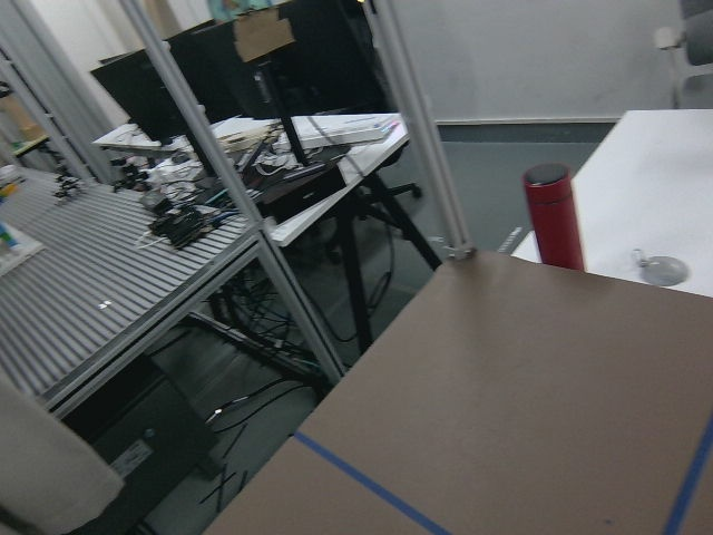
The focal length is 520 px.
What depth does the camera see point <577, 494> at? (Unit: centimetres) 48.3 cm.
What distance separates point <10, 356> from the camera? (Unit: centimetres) 116.3 cm.
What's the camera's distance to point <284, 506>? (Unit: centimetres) 58.4 cm.
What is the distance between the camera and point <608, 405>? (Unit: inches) 21.3 in.
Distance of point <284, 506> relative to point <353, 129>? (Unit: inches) 46.6 in.
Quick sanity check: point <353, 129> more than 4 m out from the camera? Nope.
